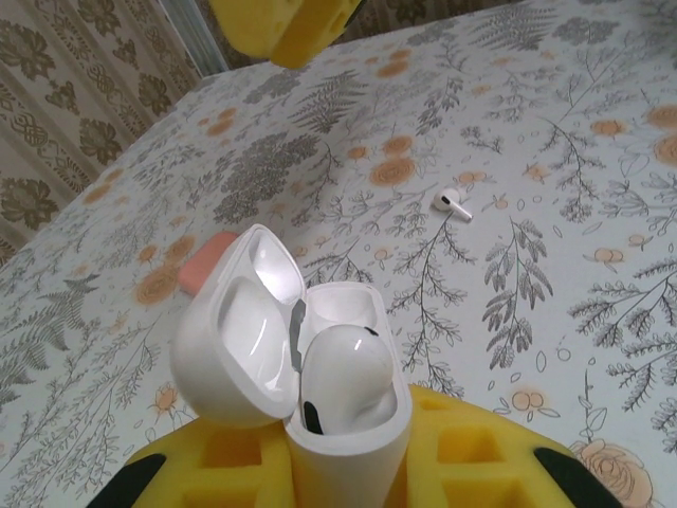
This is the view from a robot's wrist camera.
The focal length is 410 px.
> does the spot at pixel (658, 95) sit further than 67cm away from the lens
No
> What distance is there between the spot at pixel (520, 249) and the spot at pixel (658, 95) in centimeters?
18.3cm
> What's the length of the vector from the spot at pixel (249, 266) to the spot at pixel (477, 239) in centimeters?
21.4cm
